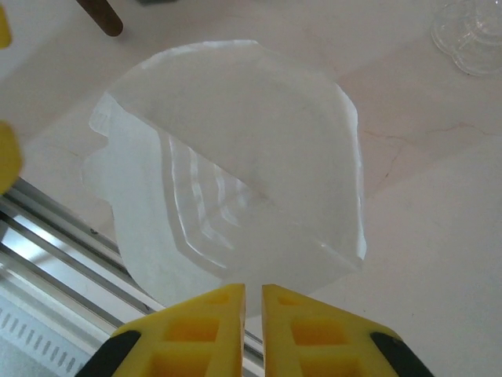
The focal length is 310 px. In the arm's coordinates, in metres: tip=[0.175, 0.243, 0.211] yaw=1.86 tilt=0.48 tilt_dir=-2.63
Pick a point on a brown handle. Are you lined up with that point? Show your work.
Brown handle: at (102, 12)
Where the gripper would land: (277, 225)
Error right in the picture: about -0.146 m
Error up in the picture: about 0.183 m
Picture right, in the arm's axes = (cos(yaw), sin(yaw)) = (cos(1.86), sin(1.86)) = (-0.285, 0.958)
Picture up, in the arm's axes = (-sin(yaw), cos(yaw)) = (-0.958, -0.285)
Move = error right * picture right + error up * picture up = -0.146 * (-0.285, 0.958) + 0.183 * (-0.958, -0.285) = (-0.134, -0.192) m
Goal = tip + move = (0.175, 0.243) + (-0.134, -0.192) = (0.041, 0.051) m
Distance to move = sqrt((-0.134)^2 + (-0.192)^2) = 0.234 m
Lined up (within 0.02 m)? 0.234 >= 0.02, so no
